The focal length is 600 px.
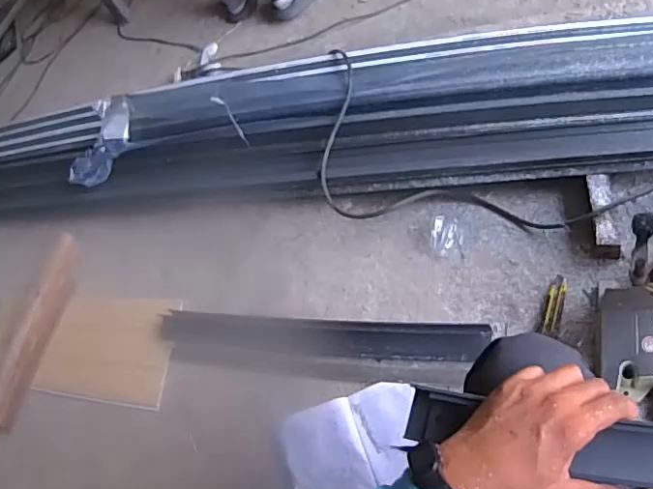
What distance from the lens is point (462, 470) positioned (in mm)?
409

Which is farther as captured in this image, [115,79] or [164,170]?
[115,79]

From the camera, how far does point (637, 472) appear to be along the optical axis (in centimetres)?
39.3

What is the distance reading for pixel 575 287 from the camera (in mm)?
972

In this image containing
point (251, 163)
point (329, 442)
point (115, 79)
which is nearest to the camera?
point (329, 442)

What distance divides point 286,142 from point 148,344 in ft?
1.76

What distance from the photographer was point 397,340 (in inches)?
41.35

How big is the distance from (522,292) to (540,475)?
0.65m

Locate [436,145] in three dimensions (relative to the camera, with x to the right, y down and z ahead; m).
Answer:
(0.219, -0.199, 1.169)

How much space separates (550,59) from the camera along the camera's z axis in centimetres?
106.8

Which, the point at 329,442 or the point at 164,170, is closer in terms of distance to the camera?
the point at 329,442

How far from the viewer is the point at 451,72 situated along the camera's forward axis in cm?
116.8

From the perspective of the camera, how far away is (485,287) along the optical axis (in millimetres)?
1040

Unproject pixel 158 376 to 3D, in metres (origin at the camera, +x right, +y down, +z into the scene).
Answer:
(-0.355, 0.279, 1.199)

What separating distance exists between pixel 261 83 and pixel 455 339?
0.72 m

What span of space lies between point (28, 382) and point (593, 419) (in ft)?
4.36

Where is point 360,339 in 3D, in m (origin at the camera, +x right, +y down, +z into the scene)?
(0.060, 0.174, 1.079)

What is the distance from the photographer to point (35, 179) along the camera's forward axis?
1.51 m

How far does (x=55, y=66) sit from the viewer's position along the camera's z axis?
6.858 feet

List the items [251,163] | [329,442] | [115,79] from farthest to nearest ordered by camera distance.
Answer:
[115,79] → [251,163] → [329,442]

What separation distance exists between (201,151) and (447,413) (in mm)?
1012

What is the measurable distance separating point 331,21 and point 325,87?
44.1 centimetres
